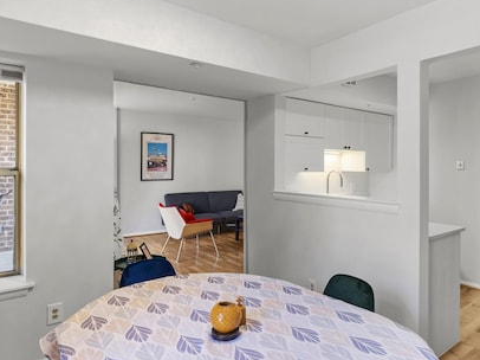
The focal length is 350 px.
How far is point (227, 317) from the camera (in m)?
1.34
